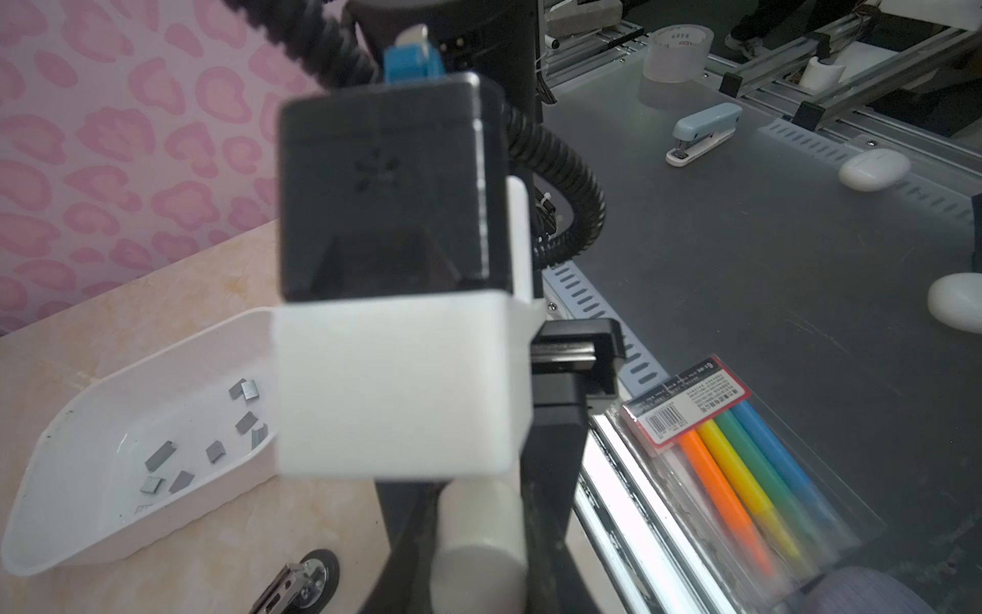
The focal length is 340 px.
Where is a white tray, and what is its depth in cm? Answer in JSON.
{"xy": [76, 521], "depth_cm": 31.2}
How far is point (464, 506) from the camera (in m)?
0.08
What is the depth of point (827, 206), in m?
0.38
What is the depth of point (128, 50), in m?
0.44
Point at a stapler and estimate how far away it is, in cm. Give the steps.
Pixel: (700, 131)
Edges: (691, 114), (712, 148)
Size in pixels = sqrt((712 - 691)**2 + (148 - 114)**2) = 40 px
Real size ~ 5.5 cm
Depth = focal length * real size / size in pixels = 340 * 5.5 / 40 = 46.8 cm
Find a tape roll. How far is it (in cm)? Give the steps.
Pixel: (680, 45)
Edges: (648, 47), (706, 59)
Size in pixels = sqrt((706 - 648)**2 + (59 - 47)**2) = 59 px
Real size ~ 9.6 cm
Depth = focal length * real size / size in pixels = 340 * 9.6 / 59 = 55.3 cm
